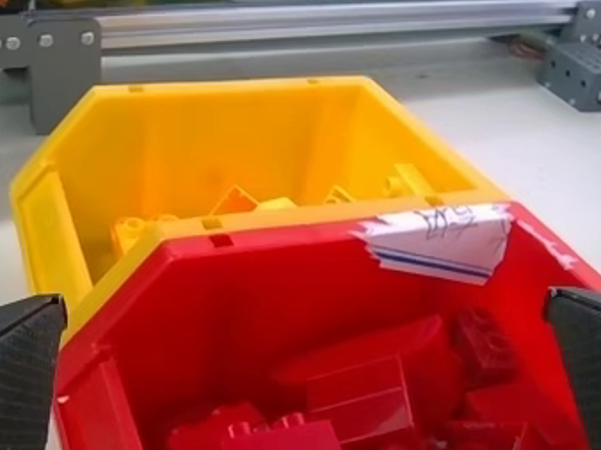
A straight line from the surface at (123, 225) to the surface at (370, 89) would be 13.4 centimeters long.
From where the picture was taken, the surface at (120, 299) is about 21.3 centimeters away.
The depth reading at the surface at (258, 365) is 24.5 centimeters.
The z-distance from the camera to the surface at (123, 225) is 31.3 centimeters.
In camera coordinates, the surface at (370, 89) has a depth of 34.5 centimeters.
